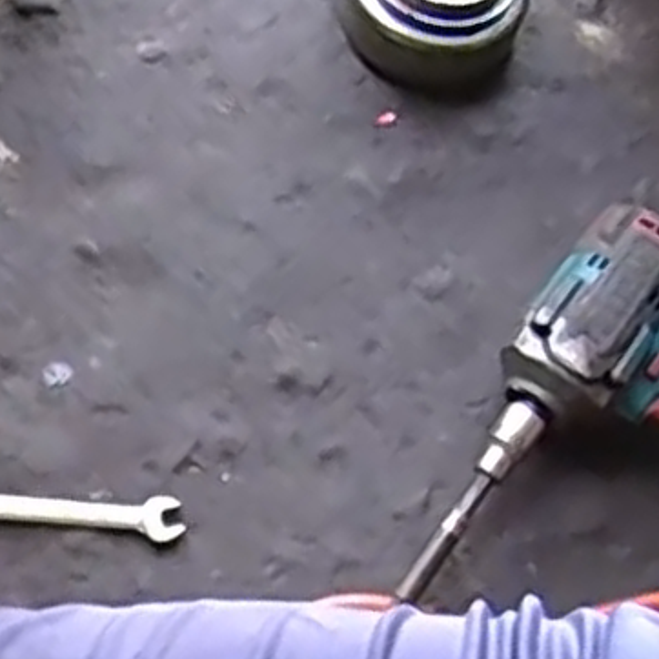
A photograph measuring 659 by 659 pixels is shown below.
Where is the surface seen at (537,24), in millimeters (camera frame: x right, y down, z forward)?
(127, -187, 717)

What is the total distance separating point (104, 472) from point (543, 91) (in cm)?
34.1

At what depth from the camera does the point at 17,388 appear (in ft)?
1.97

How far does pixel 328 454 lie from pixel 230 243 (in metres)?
0.13

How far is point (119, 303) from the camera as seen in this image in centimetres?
62.0

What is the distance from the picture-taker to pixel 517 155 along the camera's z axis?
0.69 meters

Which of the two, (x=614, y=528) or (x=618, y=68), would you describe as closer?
(x=614, y=528)

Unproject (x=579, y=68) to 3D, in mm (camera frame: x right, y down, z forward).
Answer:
(151, -158, 713)

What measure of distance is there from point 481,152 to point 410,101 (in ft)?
0.17

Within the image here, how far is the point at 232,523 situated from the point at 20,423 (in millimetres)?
118

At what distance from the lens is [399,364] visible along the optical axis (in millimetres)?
631

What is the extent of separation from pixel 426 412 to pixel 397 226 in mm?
106

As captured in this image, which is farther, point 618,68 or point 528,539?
point 618,68

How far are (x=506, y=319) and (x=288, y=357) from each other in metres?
0.12

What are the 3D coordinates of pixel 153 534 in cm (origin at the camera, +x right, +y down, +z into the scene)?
(-8.6, 9.9, 57.7)

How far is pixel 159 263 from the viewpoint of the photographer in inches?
24.88

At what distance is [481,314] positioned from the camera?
645mm

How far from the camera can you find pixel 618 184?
683 millimetres

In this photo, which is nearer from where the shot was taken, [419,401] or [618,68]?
[419,401]

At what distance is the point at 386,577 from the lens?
0.59 metres

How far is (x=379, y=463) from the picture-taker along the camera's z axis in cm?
61.2
